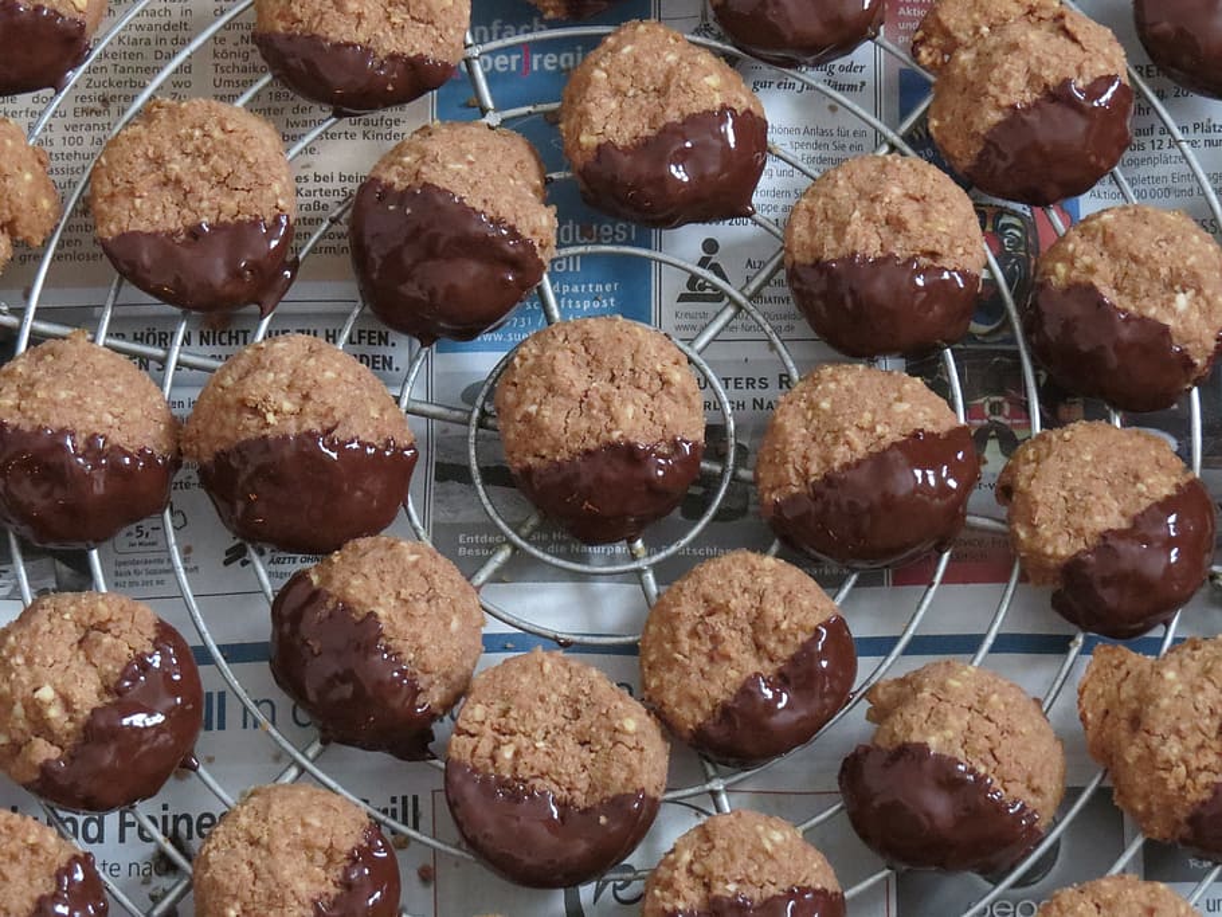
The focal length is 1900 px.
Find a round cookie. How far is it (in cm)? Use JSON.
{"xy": [301, 445], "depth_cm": 37.0}
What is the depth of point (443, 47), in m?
0.393
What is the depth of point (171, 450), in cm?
38.6
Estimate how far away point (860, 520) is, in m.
0.376
